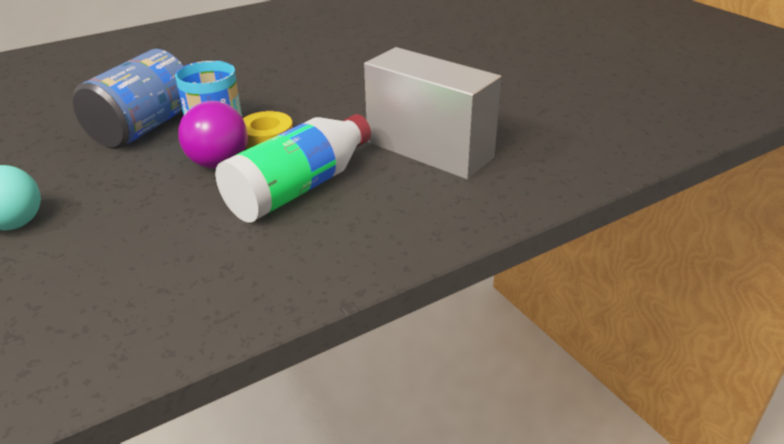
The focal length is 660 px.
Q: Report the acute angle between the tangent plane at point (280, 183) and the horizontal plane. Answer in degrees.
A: 75
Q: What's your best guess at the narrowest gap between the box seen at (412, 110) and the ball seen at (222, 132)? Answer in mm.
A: 123
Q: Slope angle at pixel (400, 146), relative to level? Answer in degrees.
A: 90
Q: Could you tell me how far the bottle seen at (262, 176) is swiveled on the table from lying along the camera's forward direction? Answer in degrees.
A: 42
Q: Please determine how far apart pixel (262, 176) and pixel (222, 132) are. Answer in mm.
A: 93
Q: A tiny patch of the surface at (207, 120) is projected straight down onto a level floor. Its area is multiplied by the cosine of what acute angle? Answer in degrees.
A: 38
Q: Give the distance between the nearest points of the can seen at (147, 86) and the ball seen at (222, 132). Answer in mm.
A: 58
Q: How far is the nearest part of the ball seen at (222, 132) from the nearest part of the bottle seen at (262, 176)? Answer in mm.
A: 34
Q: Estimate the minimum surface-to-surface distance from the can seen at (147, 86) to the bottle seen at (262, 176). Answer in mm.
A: 149
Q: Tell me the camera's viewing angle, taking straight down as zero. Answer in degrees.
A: 54
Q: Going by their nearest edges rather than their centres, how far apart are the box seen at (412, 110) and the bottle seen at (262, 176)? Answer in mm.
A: 20
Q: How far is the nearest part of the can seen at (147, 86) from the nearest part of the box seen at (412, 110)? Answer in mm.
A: 210
